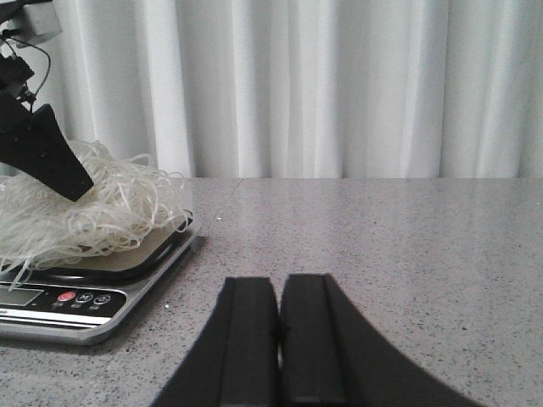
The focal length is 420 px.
Pixel [524, 338] lies at roughly 29.5 centimetres from the camera.
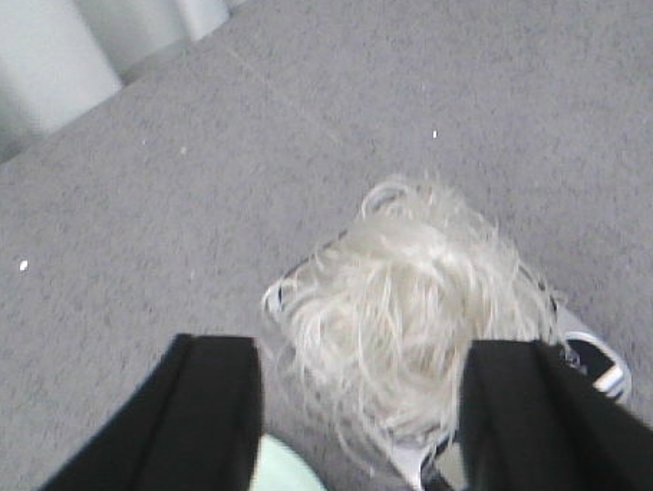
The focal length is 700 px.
Pixel [576, 307] lies at roughly 47.7 centimetres from the camera.
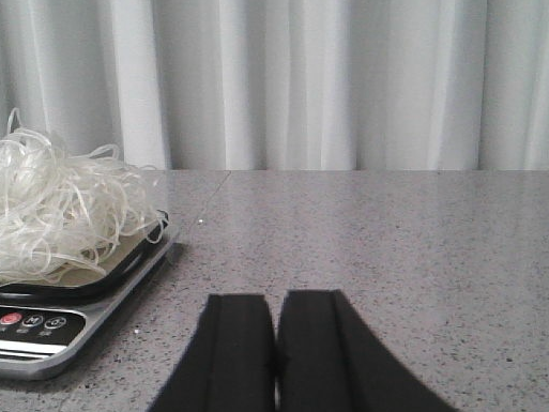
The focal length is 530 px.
Pixel [320, 124] lies at roughly 72.5 centimetres from the camera.
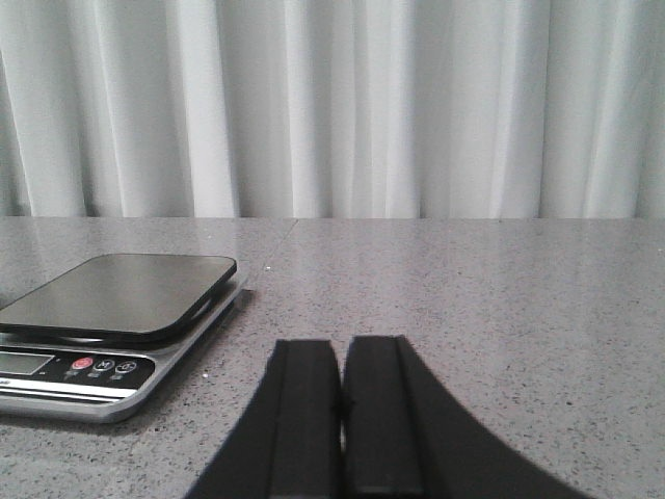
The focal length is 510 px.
Pixel [55, 418] lies at roughly 30.0 centimetres from the camera.
